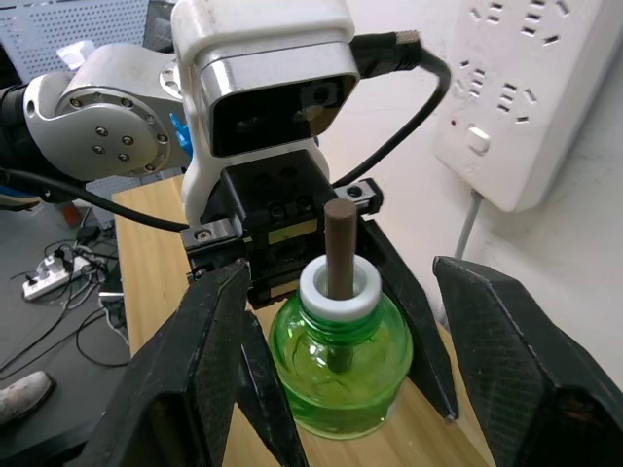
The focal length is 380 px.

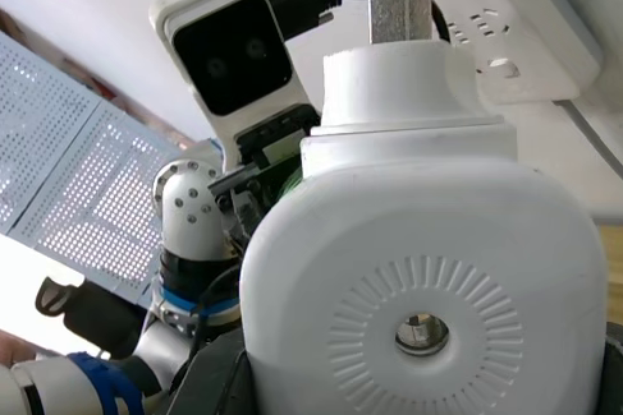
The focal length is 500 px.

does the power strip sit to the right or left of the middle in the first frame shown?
left

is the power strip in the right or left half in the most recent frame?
right

